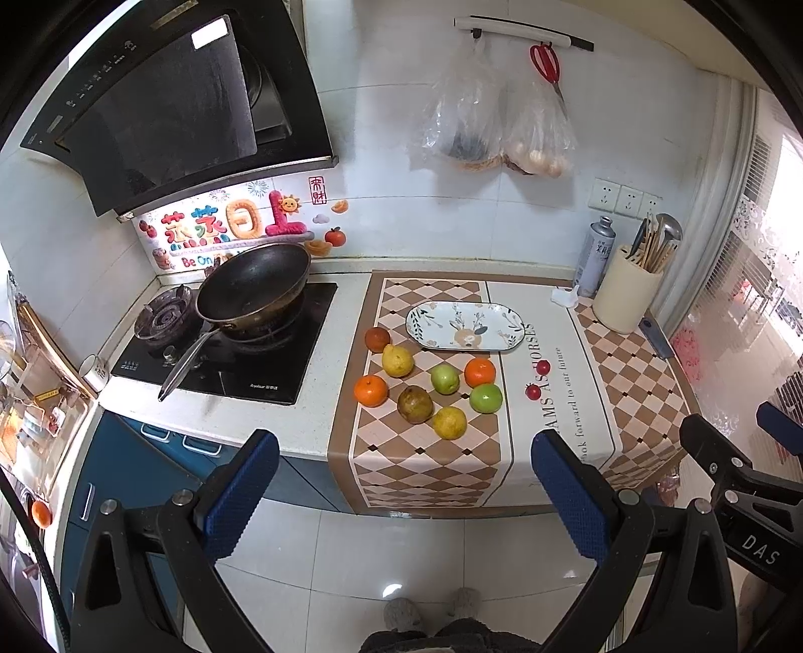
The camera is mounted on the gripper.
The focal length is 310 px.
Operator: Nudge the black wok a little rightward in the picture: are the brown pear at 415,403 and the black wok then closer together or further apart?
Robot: Closer together
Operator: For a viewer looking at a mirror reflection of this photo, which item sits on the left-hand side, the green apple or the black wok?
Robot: The green apple
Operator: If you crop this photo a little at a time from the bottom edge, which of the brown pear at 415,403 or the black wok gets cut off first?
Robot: The brown pear
